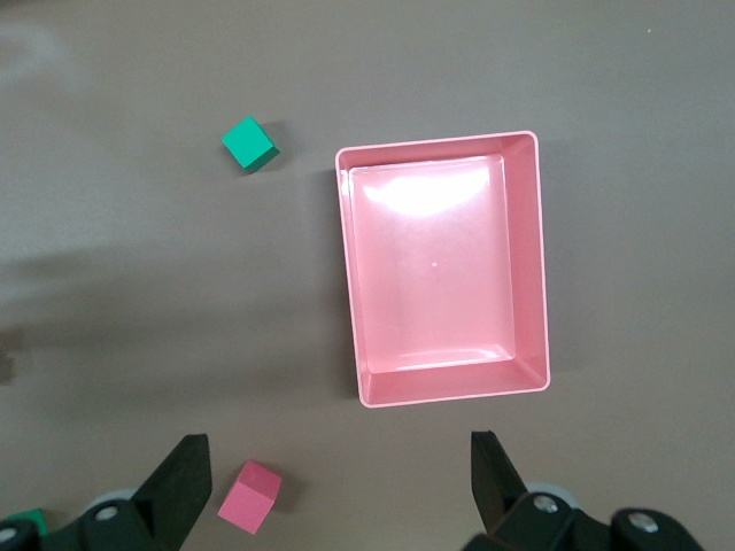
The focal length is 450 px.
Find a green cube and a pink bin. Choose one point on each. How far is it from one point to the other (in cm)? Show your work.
Green cube: pixel (248, 144), depth ≈ 57.0 cm
Pink bin: pixel (442, 232), depth ≈ 63.0 cm
Offset in the image plane ≈ 28.1 cm
Depth offset = 63.0 - 57.0 = 6.0 cm
Distance = sqrt(offset in the image plane^2 + depth offset^2) = sqrt(28.1^2 + 6.0^2) = 28.7 cm
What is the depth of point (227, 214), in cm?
62.8
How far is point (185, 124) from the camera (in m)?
0.61
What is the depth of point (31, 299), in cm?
64.2
